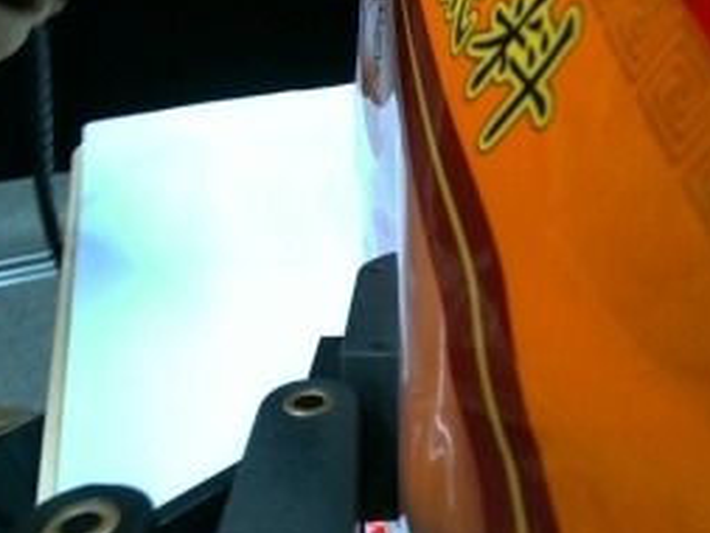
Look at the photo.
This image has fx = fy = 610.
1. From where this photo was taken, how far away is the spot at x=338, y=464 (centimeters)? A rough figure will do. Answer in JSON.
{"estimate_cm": 7}
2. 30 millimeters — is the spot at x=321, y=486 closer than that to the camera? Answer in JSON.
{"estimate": false}
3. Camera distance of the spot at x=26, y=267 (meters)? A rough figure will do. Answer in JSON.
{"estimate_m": 1.45}
